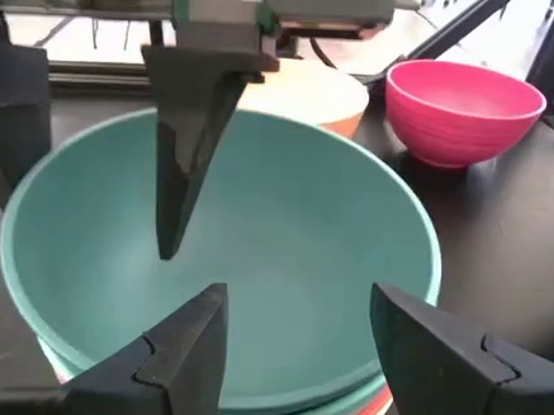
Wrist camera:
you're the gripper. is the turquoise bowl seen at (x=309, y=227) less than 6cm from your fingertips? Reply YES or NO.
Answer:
NO.
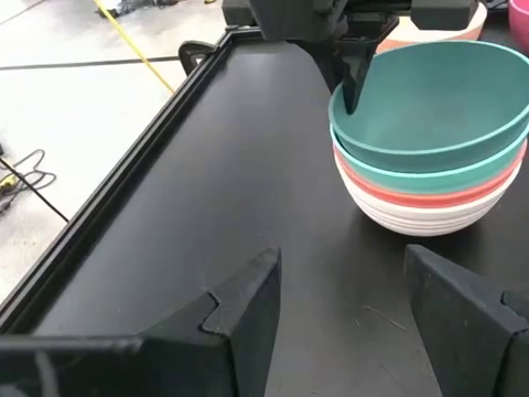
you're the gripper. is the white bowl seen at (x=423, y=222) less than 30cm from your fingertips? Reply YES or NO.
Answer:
YES.
